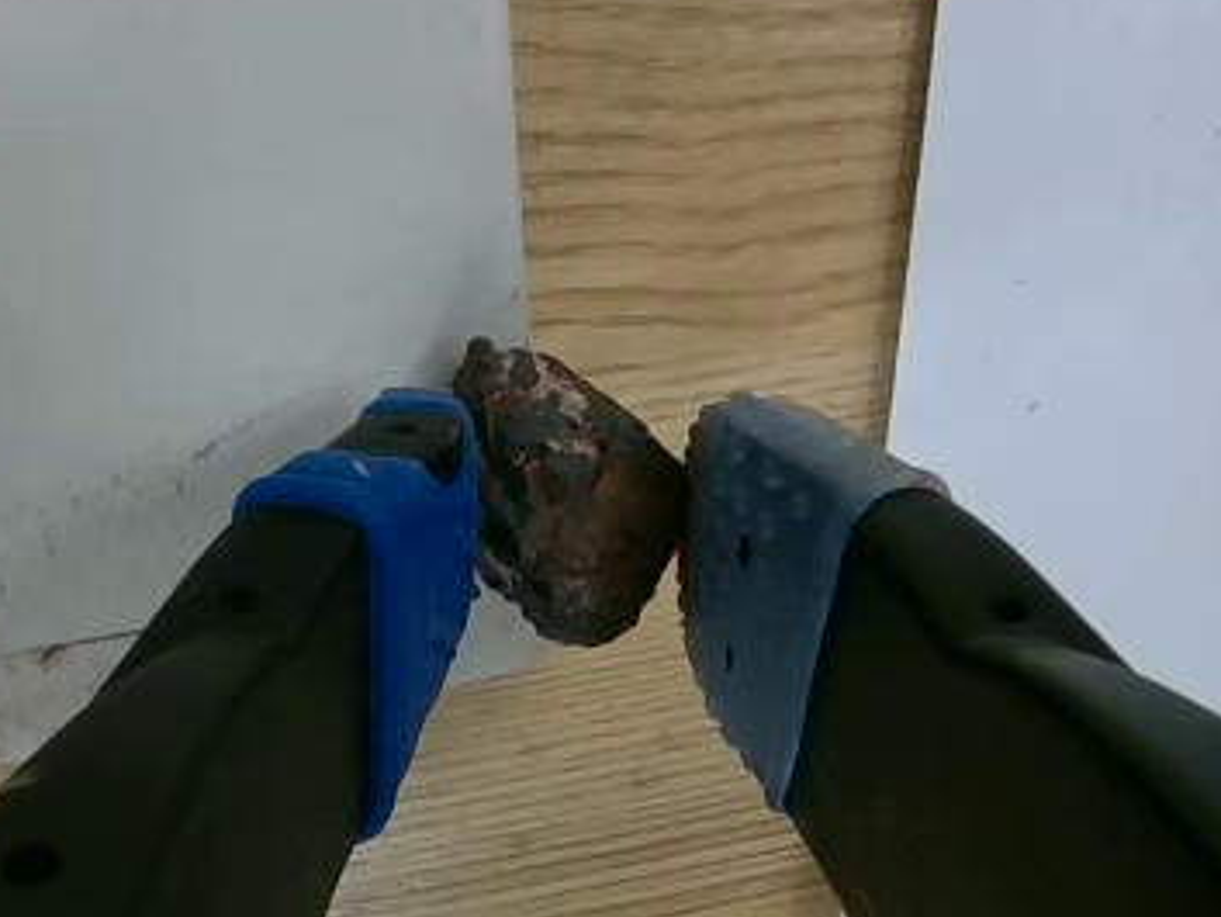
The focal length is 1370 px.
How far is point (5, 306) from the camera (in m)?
0.108
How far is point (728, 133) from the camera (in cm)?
12.6
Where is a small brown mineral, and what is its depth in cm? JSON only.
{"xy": [558, 510], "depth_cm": 13.2}
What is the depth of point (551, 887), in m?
0.173
